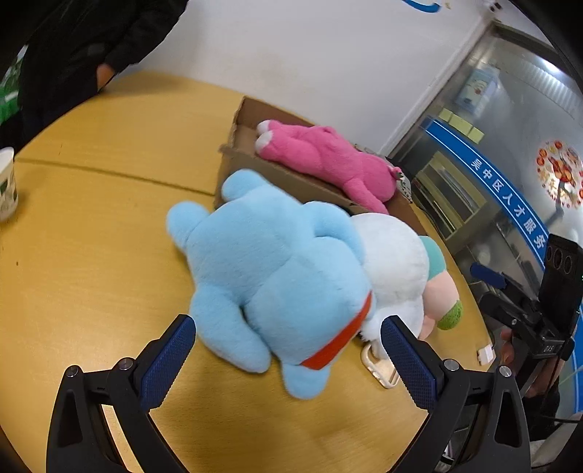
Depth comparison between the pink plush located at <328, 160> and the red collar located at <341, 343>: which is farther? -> the pink plush
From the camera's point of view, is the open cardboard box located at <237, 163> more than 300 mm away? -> no
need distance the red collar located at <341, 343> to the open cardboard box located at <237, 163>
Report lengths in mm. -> about 211 mm
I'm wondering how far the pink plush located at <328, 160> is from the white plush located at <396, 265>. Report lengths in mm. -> about 284 mm
